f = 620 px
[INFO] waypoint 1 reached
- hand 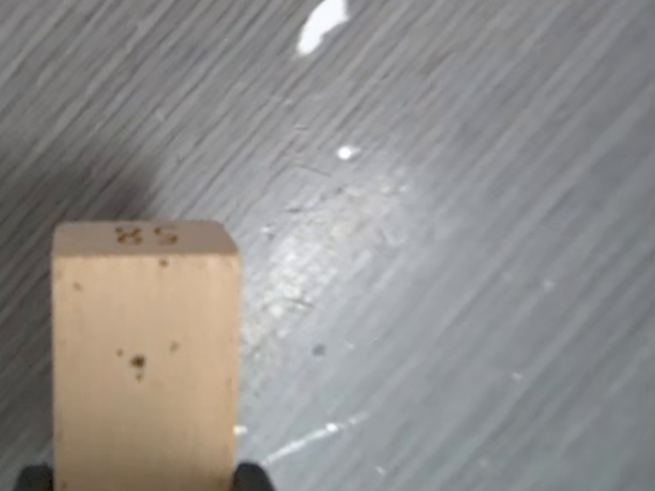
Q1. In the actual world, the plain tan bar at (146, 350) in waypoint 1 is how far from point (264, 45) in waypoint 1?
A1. 54 mm

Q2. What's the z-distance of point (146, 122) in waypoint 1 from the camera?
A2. 100 mm

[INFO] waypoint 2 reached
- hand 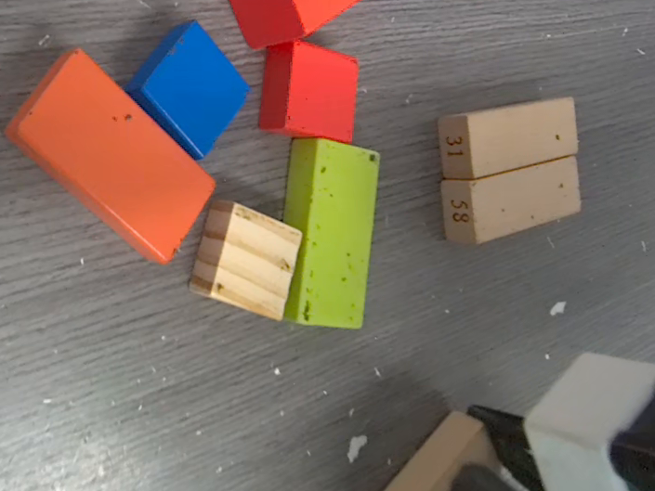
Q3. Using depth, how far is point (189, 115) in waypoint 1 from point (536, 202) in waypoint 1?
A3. 70 mm

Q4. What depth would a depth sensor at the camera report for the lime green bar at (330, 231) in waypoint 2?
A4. 228 mm

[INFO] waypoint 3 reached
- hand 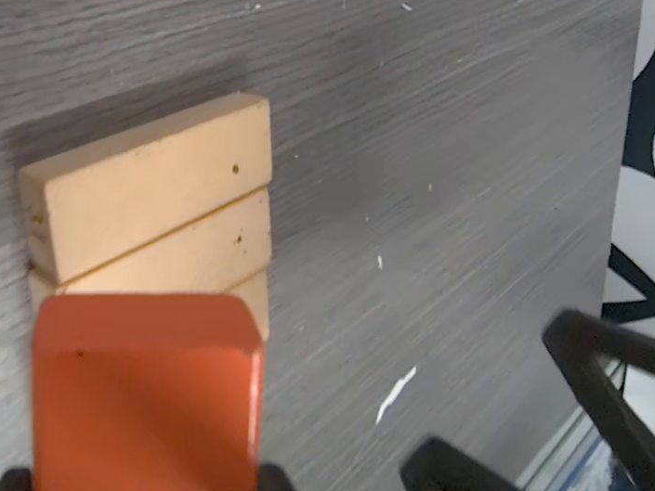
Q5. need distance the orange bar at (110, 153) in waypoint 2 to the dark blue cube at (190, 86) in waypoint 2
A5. 34 mm

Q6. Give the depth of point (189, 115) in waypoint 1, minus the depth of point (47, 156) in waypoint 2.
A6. -51 mm

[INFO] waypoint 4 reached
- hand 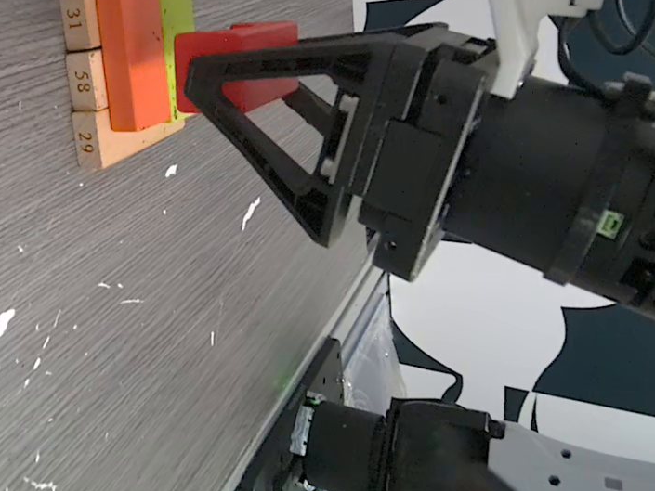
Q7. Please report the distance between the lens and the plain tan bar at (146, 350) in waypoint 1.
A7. 78 mm

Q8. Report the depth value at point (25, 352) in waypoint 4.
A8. 242 mm

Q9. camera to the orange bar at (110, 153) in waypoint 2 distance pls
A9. 167 mm

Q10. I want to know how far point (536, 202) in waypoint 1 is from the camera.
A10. 136 mm

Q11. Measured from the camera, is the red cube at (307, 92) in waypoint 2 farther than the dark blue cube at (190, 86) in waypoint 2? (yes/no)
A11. yes

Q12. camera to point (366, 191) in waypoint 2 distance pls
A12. 238 mm

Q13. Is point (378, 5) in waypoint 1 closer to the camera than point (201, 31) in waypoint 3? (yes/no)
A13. yes

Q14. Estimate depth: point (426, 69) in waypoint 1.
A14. 120 mm

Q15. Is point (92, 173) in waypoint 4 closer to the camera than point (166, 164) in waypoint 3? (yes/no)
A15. no

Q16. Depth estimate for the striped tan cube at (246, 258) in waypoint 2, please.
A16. 206 mm

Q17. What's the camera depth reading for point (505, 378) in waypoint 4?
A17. 834 mm

